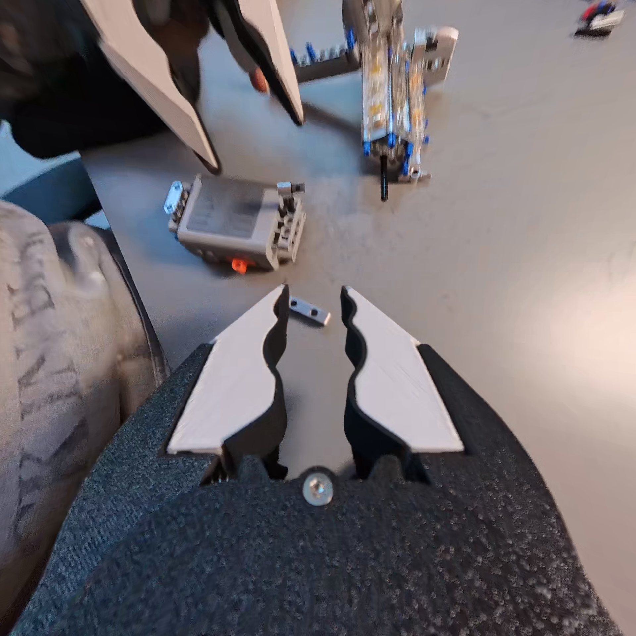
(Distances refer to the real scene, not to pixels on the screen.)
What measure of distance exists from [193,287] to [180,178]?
0.337 ft

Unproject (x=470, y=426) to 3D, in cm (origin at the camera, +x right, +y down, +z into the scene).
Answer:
(3.9, 2.8, 6.8)

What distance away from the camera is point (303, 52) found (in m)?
0.248

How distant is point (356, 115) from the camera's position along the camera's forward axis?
226mm

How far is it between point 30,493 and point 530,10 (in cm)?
48.6

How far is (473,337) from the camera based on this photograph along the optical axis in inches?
6.92

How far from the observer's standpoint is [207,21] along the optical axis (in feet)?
0.568

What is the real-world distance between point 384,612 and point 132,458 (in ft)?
0.187

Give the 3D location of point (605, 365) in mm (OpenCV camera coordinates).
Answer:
(177, 29, 164)

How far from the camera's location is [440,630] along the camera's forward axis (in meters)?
0.037

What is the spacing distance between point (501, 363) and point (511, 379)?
0.011 meters

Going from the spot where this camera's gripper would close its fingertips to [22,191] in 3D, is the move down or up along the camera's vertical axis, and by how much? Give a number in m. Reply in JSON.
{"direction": "up", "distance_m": 0.152}

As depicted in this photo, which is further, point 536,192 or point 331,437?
point 536,192

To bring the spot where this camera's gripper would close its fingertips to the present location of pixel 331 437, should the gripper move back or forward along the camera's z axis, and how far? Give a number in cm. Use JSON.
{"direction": "forward", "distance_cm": 1.9}

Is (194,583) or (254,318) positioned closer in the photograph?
(194,583)

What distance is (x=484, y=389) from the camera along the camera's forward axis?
0.168 meters

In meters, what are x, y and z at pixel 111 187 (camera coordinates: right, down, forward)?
(-0.181, -0.114, 0.234)

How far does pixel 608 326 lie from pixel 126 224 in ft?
1.174

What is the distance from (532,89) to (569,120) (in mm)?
39

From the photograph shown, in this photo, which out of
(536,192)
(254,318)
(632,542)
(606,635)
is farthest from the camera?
(536,192)

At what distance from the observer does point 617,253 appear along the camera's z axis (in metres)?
0.178

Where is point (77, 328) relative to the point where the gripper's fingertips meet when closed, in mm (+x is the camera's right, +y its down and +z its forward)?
(-151, 21, 14)

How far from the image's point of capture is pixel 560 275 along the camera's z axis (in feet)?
0.586

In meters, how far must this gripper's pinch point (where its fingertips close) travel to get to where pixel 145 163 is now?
0.213

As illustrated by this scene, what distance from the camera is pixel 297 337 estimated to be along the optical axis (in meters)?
0.188

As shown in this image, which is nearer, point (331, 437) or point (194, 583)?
point (194, 583)

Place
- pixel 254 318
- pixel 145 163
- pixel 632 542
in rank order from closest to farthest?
1. pixel 254 318
2. pixel 632 542
3. pixel 145 163
